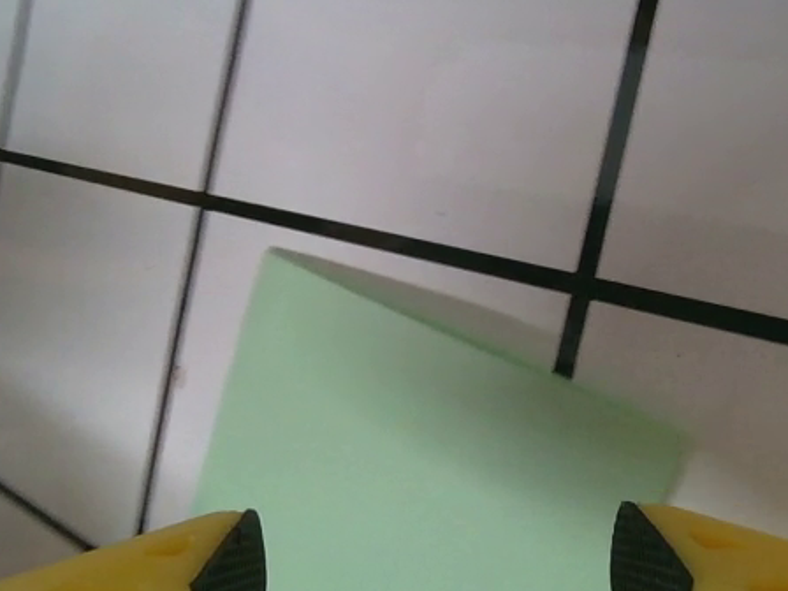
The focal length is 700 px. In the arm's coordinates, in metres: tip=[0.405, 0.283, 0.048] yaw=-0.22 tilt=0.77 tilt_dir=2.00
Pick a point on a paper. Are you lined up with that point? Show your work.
Paper: pixel (424, 526)
Where the gripper would land if lowered straight down: (541, 501)
Gap right in the image ≈ -0.025 m
Gap up in the image ≈ -0.007 m
Image right, in the arm's axes = (cos(yaw), sin(yaw)) = (cos(-0.22), sin(-0.22)) = (0.976, -0.218)
Image up, in the arm's axes = (-sin(yaw), cos(yaw)) = (0.218, 0.976)
Move = gap right × image right + gap up × image up = -0.025 × (0.976, -0.218) + (-0.007) × (0.218, 0.976) = (-0.026, -0.001) m
Goal = tip + move = (0.405, 0.283) + (-0.026, -0.001) = (0.379, 0.282) m
Distance to move = √((-0.026)² + (-0.001)²) = 0.026 m
Lined up (within 0.02 m)? 0.026 ≥ 0.02, so no
